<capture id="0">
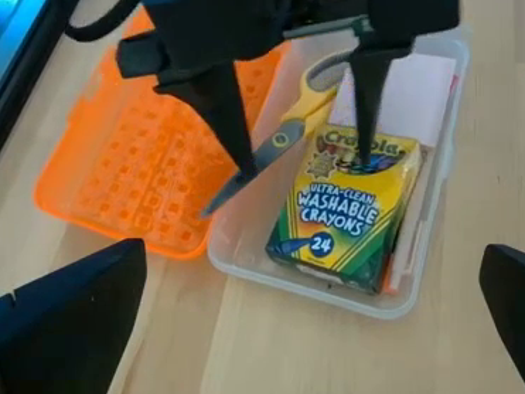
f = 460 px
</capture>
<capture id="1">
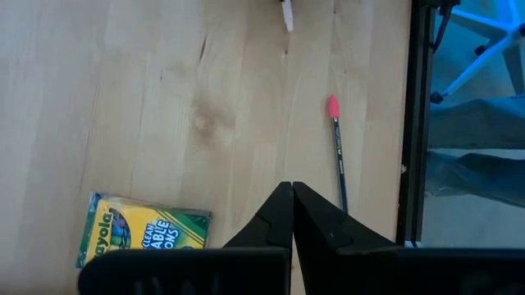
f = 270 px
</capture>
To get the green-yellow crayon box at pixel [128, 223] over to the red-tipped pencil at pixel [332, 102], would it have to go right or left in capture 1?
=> Right
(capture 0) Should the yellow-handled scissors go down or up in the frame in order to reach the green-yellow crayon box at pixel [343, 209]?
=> Down
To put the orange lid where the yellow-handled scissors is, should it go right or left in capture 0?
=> Right
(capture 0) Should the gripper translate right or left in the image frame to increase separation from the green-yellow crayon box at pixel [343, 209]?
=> Left
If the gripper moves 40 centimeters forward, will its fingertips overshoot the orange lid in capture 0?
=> Yep
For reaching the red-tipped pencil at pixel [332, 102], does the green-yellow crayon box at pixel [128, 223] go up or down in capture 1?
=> Up
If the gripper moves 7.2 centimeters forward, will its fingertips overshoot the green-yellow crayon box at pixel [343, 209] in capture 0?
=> Nope
